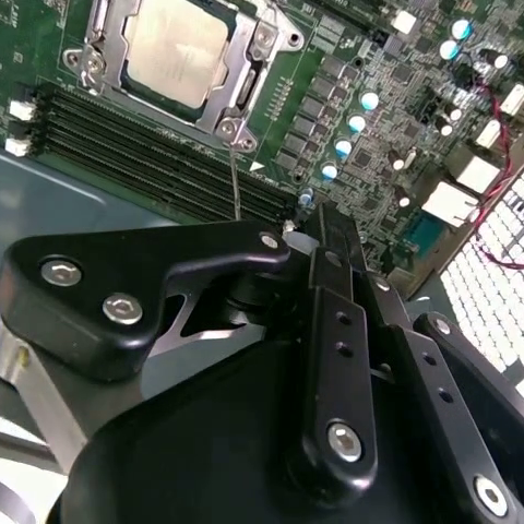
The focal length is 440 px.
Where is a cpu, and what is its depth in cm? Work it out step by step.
Location: (175, 49)
Edges: (128, 22), (218, 72)
Size in pixels = √((218 − 128)² + (72 − 22)²) = 103 px
Physical size ≈ 4.5 cm
Distance = focal length × physical size / size in pixels = 440 × 4.5 / 103 = 19.2 cm
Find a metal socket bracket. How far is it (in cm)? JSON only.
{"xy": [242, 109], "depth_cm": 21.7}
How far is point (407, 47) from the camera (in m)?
0.202
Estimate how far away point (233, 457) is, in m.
0.061
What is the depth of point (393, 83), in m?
0.210
